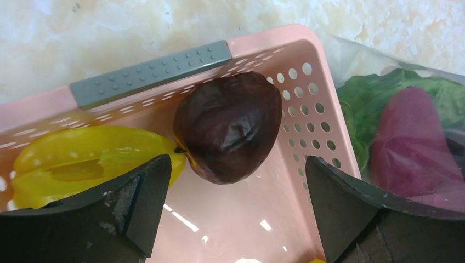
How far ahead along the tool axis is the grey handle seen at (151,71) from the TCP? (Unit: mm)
14 millimeters.
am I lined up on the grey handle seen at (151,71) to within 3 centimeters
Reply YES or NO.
NO.
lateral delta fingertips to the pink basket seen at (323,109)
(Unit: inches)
Right 2.5 inches.
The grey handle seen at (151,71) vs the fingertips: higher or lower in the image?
Higher.
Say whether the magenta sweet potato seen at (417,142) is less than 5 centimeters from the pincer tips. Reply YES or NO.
NO.
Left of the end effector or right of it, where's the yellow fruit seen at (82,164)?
Left.
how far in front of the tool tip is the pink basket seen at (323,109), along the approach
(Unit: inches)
1.6 inches.
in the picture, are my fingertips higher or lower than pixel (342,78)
Lower.
